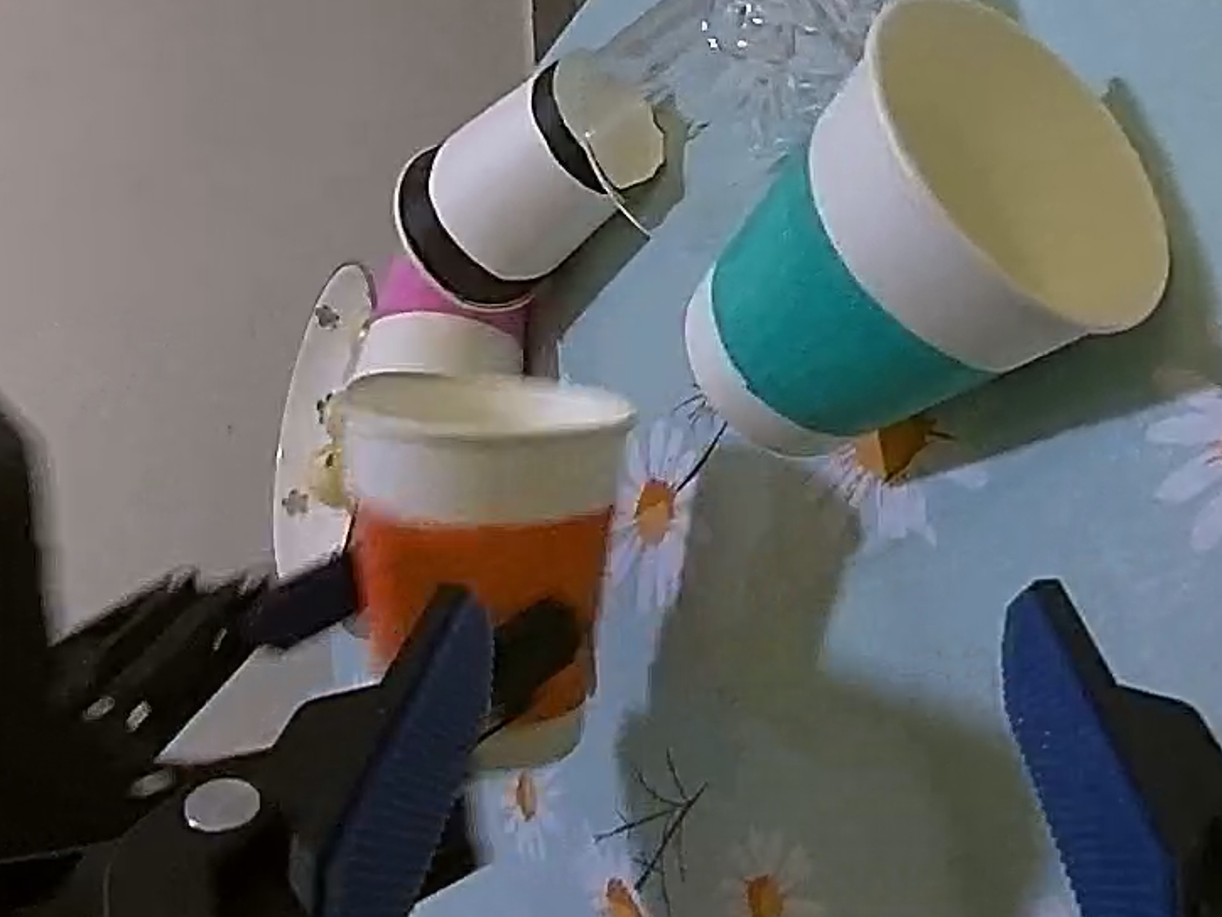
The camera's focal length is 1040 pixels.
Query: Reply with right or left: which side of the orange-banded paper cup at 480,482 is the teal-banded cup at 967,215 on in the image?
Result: Right
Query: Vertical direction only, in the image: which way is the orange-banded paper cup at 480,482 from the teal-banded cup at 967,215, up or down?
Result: Down
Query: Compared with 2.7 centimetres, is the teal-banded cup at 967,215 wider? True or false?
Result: True
